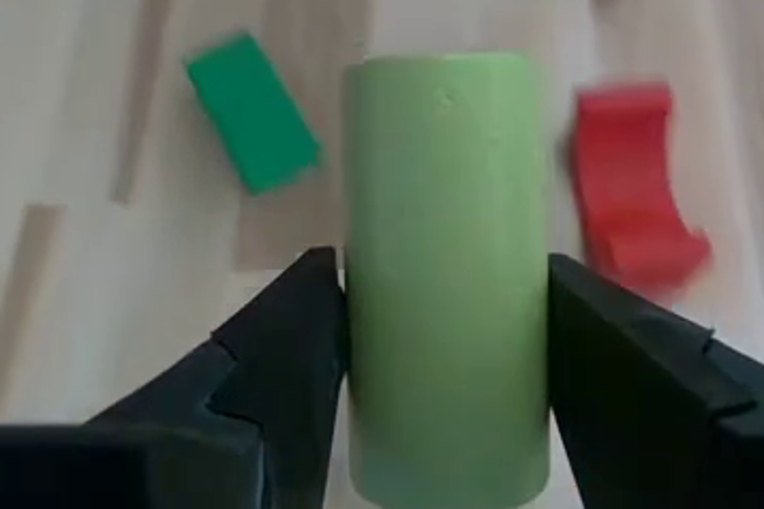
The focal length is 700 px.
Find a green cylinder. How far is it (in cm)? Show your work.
Position in the image: (446, 159)
Edges: (347, 286), (546, 284)
Apparent span = √((546 - 347)² + (286 - 284)²) = 199 px
True span ≈ 2.7 cm
Distance from the camera = focal length · true span / apparent span = 700 · 2.7 / 199 = 9.5 cm
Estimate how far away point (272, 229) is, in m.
0.251
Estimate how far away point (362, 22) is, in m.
0.285
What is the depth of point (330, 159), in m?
0.260
